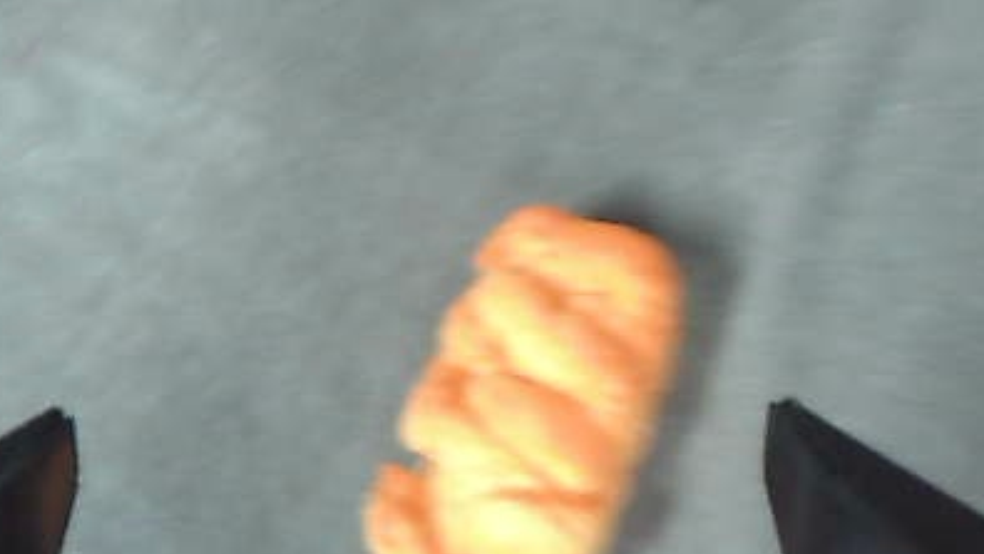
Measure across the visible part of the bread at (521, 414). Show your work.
Real size ≈ 6.1 cm
Endpoints: (419, 373), (643, 464)
Size in the image = √((643 - 419)² + (464 - 373)²) = 242 px
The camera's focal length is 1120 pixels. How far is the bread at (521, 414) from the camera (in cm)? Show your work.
Distance from the camera = focal length × real size / size in the image = 1120 × 6.1 / 242 = 28.2 cm
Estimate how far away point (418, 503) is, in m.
0.285
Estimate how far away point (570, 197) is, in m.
0.331
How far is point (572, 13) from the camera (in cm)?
35.2
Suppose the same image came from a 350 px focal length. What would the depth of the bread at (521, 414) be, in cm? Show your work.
Distance from the camera = focal length × real size / size in the image = 350 × 6.1 / 242 = 8.8 cm
